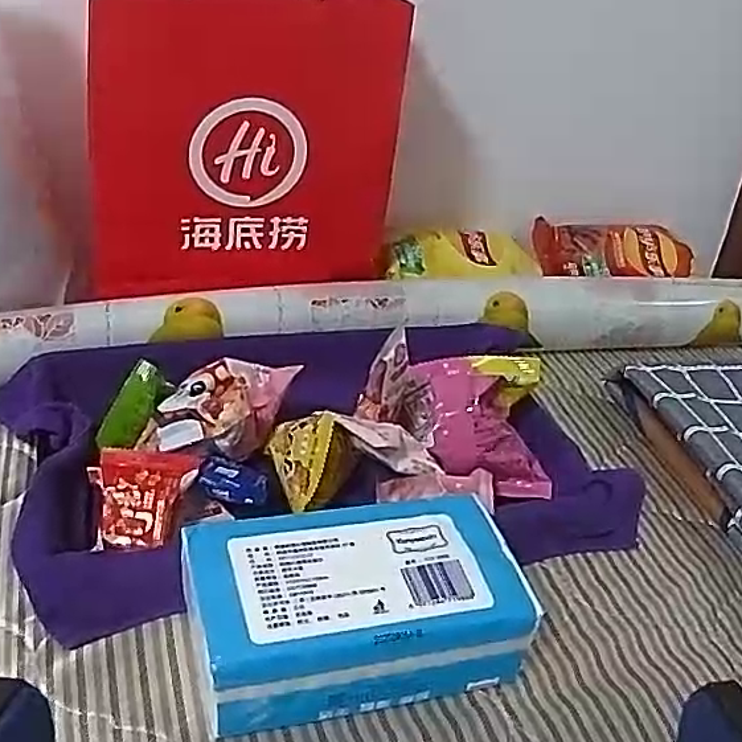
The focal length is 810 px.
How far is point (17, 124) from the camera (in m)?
0.503
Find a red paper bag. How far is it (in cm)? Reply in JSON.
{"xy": [244, 107], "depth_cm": 51.7}
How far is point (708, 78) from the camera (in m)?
0.716
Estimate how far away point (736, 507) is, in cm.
51.5
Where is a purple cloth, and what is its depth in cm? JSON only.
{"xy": [82, 591], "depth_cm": 38.3}
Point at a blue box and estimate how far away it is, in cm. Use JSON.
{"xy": [353, 609], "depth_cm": 35.5}
